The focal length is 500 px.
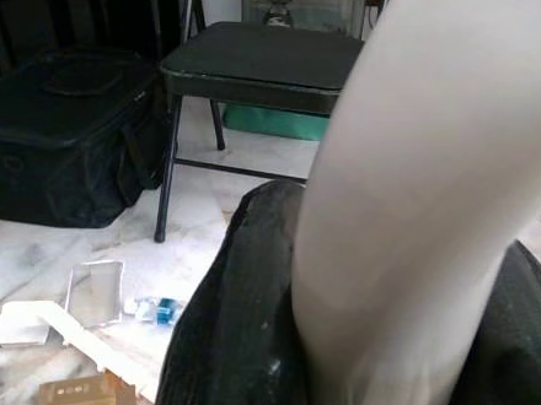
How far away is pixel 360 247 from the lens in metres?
0.077

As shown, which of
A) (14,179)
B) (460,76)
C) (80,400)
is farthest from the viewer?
(14,179)

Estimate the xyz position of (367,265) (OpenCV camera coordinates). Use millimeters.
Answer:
(15, 10, 77)

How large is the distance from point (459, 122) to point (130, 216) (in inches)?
46.40

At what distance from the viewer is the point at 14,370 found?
86.2 centimetres

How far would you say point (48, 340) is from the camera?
2.960 feet

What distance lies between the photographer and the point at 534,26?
0.178ft

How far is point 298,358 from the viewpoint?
2.66 inches

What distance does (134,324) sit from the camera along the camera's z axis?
0.933 m

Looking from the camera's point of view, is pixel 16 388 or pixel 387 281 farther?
pixel 16 388

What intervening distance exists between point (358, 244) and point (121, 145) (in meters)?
1.104

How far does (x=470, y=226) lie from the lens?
0.068 metres

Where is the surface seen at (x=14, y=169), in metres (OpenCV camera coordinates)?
(-0.526, -0.067, 1.054)

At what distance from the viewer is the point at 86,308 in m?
0.963

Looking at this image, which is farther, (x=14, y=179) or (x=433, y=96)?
(x=14, y=179)

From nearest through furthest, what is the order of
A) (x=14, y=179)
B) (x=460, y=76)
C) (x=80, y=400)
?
(x=460, y=76) → (x=80, y=400) → (x=14, y=179)

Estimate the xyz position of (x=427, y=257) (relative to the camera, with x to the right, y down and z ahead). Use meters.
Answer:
(0.024, 0.008, 0.074)

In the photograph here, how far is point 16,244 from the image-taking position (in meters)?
1.094

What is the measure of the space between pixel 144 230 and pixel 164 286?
0.187m

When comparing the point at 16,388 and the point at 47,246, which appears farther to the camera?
the point at 47,246

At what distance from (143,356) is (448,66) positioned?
35.70 inches

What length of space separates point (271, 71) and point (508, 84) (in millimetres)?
891
